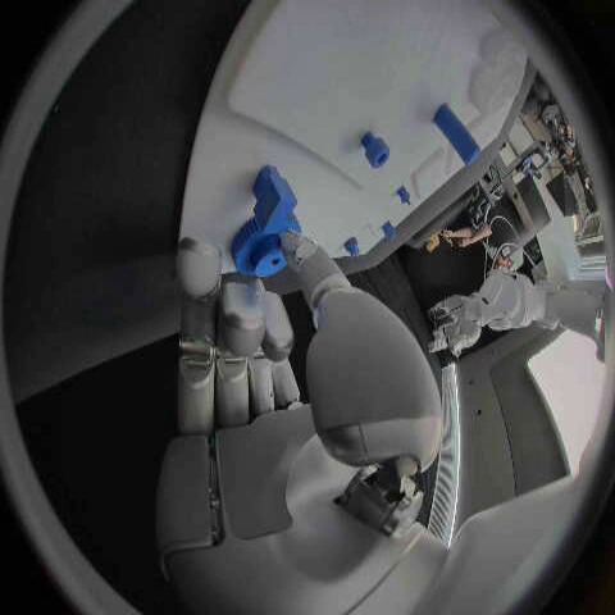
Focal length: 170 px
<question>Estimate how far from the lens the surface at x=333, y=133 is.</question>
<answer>2.7 inches</answer>
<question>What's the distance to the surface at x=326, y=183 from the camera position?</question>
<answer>4.7 inches</answer>
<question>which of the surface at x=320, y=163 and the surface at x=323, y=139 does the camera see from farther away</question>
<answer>the surface at x=320, y=163</answer>
